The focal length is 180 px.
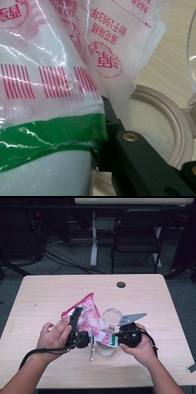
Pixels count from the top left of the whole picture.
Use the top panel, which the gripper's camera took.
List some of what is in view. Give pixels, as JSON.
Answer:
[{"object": "open beige-rimmed jar", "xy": [163, 122]}]

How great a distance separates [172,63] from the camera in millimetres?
266

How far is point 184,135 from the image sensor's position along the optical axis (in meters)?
0.111

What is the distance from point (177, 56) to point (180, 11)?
0.371 feet

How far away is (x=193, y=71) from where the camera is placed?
0.113 metres

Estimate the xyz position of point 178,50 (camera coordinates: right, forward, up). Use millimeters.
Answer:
(118, 279, 71)

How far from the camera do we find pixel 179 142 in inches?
4.22

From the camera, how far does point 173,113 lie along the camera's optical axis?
120mm

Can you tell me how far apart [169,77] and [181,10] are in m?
0.159

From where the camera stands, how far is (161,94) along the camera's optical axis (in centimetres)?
12.1

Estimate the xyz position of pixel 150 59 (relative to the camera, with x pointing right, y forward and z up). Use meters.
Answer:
(0.078, 0.278, 0.058)

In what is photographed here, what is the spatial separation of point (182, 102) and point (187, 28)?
5.67 inches

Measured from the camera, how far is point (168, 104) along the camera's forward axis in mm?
124

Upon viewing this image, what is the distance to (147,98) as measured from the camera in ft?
0.393

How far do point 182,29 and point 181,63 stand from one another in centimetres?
7.6
